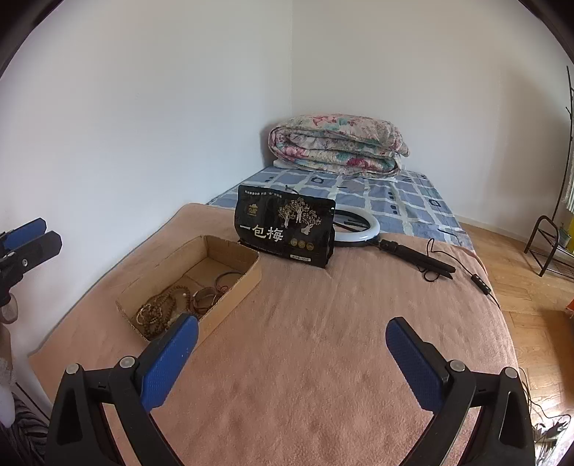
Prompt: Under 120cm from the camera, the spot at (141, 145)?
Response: Yes

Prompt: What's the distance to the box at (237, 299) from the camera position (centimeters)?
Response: ~38.1cm

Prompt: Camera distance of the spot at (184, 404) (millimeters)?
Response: ~226mm

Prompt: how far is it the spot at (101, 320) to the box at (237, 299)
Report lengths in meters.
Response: ~0.312m

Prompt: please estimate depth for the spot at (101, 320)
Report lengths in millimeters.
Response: ~330mm

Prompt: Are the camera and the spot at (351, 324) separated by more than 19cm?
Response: Yes

